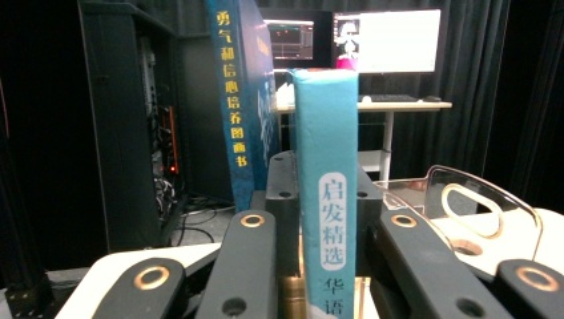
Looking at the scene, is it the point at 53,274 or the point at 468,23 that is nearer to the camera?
the point at 53,274

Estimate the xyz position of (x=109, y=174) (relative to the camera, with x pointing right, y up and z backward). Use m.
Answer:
(-0.778, -0.065, -1.289)

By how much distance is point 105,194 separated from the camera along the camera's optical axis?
4.171ft

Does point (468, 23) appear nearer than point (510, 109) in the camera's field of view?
No

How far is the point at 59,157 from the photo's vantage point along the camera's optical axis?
1057 millimetres

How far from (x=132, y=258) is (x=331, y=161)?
45.2 cm

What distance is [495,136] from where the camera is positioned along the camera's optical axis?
1.27m

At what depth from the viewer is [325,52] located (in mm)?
1745

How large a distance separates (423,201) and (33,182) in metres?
1.30

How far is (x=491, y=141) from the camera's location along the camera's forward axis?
1276 mm

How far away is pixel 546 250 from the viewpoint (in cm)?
43.4

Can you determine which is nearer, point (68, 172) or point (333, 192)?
point (333, 192)

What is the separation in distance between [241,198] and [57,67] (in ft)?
4.01

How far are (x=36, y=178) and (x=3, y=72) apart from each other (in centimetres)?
37.6

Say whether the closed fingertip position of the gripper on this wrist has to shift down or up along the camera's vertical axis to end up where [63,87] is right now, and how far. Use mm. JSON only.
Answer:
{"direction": "up", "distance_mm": 264}

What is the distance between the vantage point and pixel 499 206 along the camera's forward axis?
277mm

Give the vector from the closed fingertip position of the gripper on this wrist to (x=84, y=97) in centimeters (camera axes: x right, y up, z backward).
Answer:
(-71.8, 23.1, -90.9)

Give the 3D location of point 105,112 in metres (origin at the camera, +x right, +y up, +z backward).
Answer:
(-0.755, 0.205, -1.222)

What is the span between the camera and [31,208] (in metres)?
1.08

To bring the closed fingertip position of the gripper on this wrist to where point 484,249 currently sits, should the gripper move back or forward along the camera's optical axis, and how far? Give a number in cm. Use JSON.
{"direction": "forward", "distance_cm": 18.3}

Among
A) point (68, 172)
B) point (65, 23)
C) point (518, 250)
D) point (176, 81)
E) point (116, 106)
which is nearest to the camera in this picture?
point (518, 250)

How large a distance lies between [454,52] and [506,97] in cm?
108.7

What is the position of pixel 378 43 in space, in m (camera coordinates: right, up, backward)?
(0.568, 0.698, -1.713)

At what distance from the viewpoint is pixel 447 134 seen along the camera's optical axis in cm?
229.5

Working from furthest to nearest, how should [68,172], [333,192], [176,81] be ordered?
[176,81]
[68,172]
[333,192]

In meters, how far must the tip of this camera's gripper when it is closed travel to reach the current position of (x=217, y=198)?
1.83

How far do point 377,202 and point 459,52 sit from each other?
2544 mm
